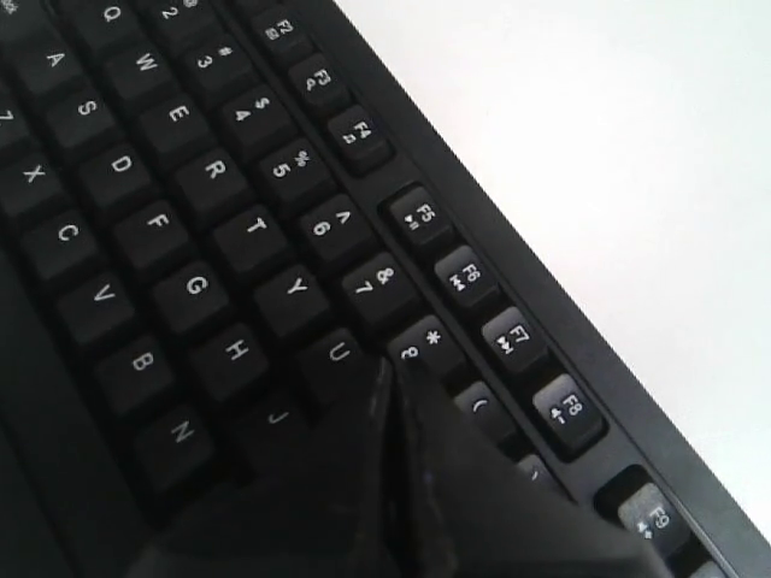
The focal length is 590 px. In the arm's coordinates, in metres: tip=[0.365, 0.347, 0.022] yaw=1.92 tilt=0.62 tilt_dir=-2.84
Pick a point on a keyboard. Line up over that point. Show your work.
Keyboard: pixel (181, 181)
Where the gripper would land: (387, 430)
Gap right in the picture ≈ -0.052 m
Gap up in the picture ≈ 0.061 m
Picture right, in the arm's axes = (cos(yaw), sin(yaw)) = (cos(1.92), sin(1.92)) = (-0.342, 0.940)
Picture up, in the arm's axes = (-sin(yaw), cos(yaw)) = (-0.940, -0.342)
Move = gap right × picture right + gap up × picture up = -0.052 × (-0.342, 0.940) + 0.061 × (-0.940, -0.342) = (-0.040, -0.070) m
Target = tip + move = (0.365, 0.347) + (-0.040, -0.070) = (0.325, 0.277) m
Distance to move = √((-0.040)² + (-0.070)²) = 0.081 m
Lined up to begin with (within 0.02 m)? 0.081 ≥ 0.02, so no
